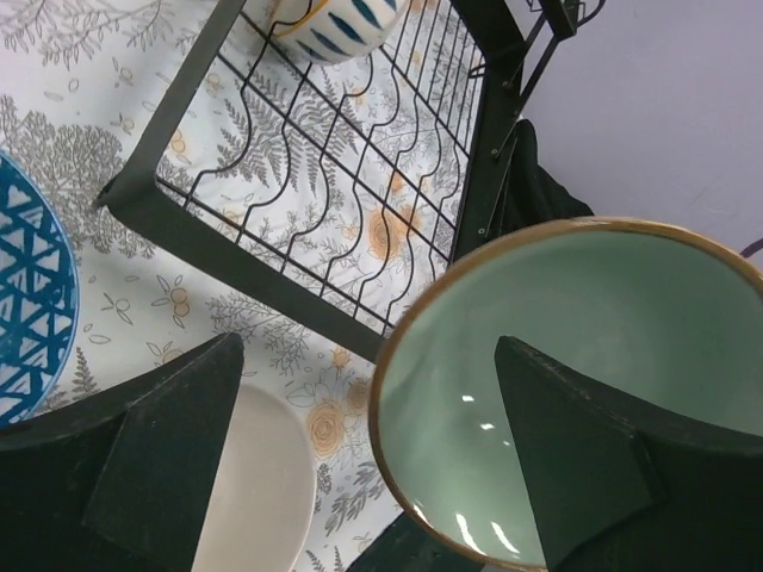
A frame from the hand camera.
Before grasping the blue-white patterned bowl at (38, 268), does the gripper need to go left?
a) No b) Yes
b
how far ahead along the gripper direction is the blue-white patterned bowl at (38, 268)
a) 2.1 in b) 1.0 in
b
